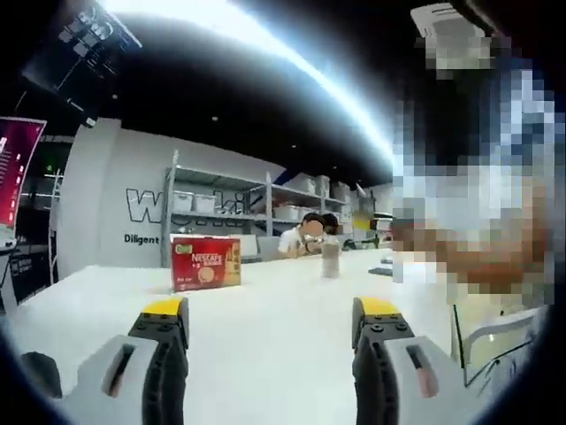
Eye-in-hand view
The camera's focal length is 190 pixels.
Seen from the camera, the surface at x=355, y=134 lies at a depth of 2.92 m.
Of the surface at x=319, y=286 and the surface at x=150, y=226, the camera is closer to the surface at x=319, y=286.
The Euclidean distance from the surface at x=319, y=286 to the surface at x=252, y=358 measures 0.43 m.
The distance between the lens and the surface at x=252, y=358 is 0.20 m.
The segment joining the surface at x=187, y=157 and the surface at x=355, y=134 has a length of 2.91 m.
Comparing the surface at x=187, y=157 and the surface at x=156, y=233, the smaller distance from the camera belongs to the surface at x=156, y=233.
Along the camera's viewing axis, the surface at x=277, y=81 is 1.85 m out.
The surface at x=156, y=233 and the surface at x=277, y=81 sit about 2.57 m from each other.
